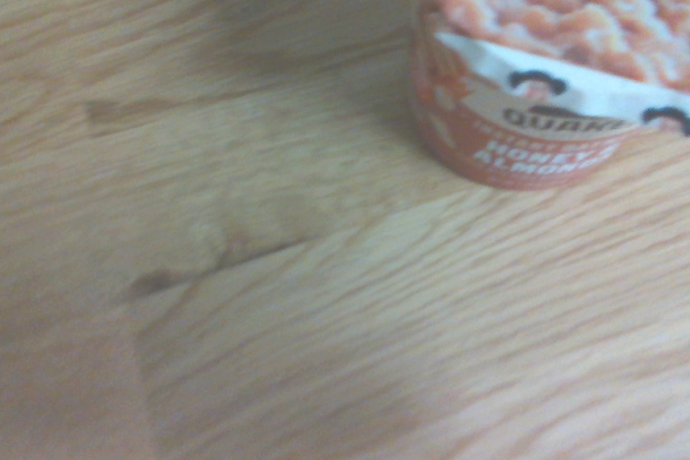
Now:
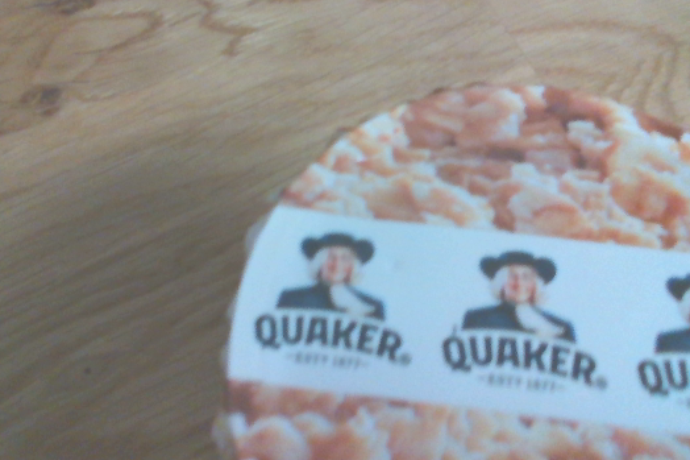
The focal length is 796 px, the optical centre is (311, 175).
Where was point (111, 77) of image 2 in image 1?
out of view
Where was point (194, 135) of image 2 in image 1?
out of view
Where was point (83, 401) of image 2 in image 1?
[242, 28]
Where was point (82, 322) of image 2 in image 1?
out of view
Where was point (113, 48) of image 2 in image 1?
out of view
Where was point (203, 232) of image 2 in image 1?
out of view
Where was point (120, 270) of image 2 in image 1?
out of view
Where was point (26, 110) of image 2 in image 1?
out of view
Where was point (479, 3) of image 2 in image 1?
out of view
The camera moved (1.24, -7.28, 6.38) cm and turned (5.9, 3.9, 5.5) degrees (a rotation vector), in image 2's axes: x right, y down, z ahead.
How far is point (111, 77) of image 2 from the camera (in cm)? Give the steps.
Match in image 1: out of view, so can't triangulate
Estimated depth: about 23.9 cm
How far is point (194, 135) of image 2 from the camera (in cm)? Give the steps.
Match in image 1: out of view, so can't triangulate
Estimated depth: about 23.1 cm
